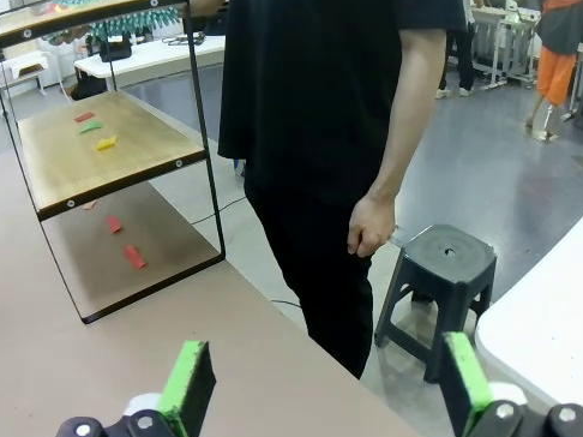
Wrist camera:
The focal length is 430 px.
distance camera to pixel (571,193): 8 ft
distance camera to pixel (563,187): 8 ft
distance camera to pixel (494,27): 13 ft
